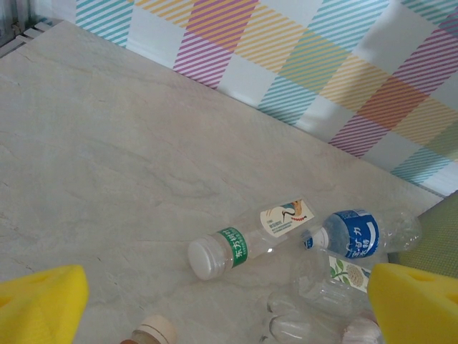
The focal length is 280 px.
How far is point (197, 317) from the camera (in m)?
0.267
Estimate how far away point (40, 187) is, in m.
0.281
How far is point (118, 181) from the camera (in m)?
0.323
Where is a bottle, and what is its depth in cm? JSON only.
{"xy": [356, 233], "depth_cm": 35.4}
